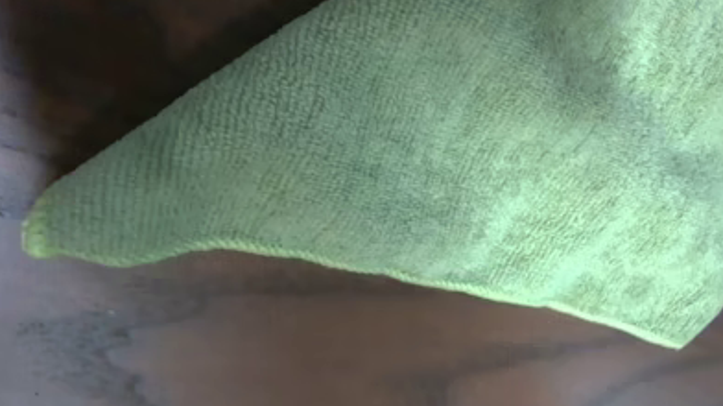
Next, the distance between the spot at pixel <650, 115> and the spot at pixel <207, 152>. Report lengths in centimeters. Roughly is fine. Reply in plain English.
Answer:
The spot at pixel <207, 152> lies at a distance from the spot at pixel <650, 115> of about 14 cm.
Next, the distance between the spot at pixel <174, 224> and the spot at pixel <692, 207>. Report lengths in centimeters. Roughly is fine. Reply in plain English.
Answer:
The spot at pixel <692, 207> lies at a distance from the spot at pixel <174, 224> of about 18 cm.
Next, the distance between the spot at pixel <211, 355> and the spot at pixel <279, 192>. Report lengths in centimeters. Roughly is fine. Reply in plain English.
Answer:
The spot at pixel <279, 192> lies at a distance from the spot at pixel <211, 355> of about 5 cm.
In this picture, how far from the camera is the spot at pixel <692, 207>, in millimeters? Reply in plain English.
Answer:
The estimated depth of the spot at pixel <692, 207> from the camera is 212 mm.
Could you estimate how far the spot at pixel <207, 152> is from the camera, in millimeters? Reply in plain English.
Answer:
The spot at pixel <207, 152> appears at a camera distance of 146 mm.
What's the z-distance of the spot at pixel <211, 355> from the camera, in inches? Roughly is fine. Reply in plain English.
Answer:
The depth of the spot at pixel <211, 355> is 7 in.
